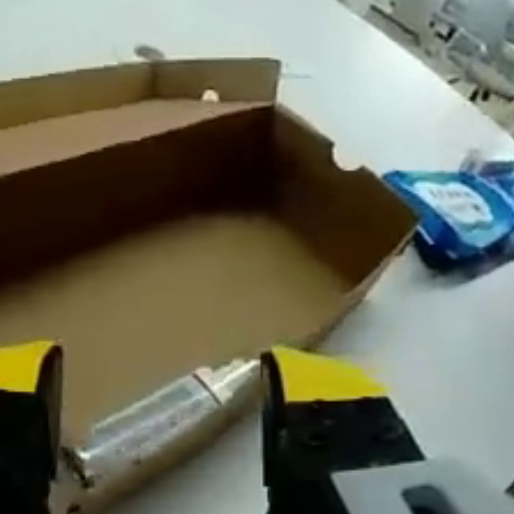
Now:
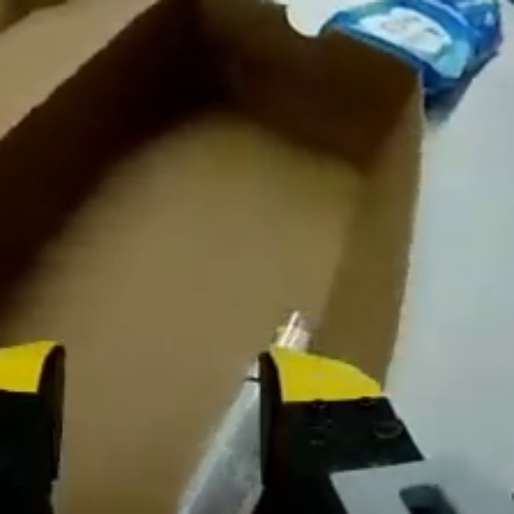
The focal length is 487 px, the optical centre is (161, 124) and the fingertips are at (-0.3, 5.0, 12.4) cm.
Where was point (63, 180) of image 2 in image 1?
[124, 210]
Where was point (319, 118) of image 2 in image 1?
[337, 240]
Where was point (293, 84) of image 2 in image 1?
[322, 205]
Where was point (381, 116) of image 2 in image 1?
[379, 247]
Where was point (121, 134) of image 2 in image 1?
[180, 201]
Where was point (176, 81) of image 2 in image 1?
[239, 181]
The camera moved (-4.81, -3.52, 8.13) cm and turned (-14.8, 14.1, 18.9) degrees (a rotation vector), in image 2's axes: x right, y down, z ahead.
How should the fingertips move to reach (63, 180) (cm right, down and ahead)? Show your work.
Same point in image 1: (124, 210)
Lens distortion: small
Corrected for the turn = (124, 210) rotated by (14.8, -14.1, -18.9) degrees = (12, 114)
Disparity in y = 114 - 180 = -66 px
Pixels from centre = 114 - 124 = -10 px
Depth = (focal length * move down - pixels from centre * move ahead) / disparity = (487 * (-3.52) - (-10) * 8.13) / (-66) = (-1714.24 - (-81.3)) / (-66) = -1632.94 / (-66) = 24.7 cm
Right of the camera = (x - centre x) * depth / focal length = (63 - 161) * 24.7 / 487 = -5.0 cm
Down from the camera = (y - centre y) * depth / focal length = (180 - 124) * 24.7 / 487 = 2.8 cm
Offset = (right, down, depth) - fingertips = (-5.0, 2.8, 24.7) - (-0.3, 5.0, 12.4) = (-4.7, -2.2, 12.3) cm
Between the fingers? no
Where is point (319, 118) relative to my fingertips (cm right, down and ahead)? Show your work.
Same point in image 1: (337, 240)
Lens distortion: too large to triangulate
Estimated depth ≈ 30.1 cm
Right of the camera ≈ 10.1 cm
Down from the camera ≈ -0.4 cm
Offset = (right, down, depth) - fingertips = (10.1, -0.4, 30.1) - (-0.3, 5.0, 12.4) = (10.4, -5.4, 17.7) cm
Between the fingers? no
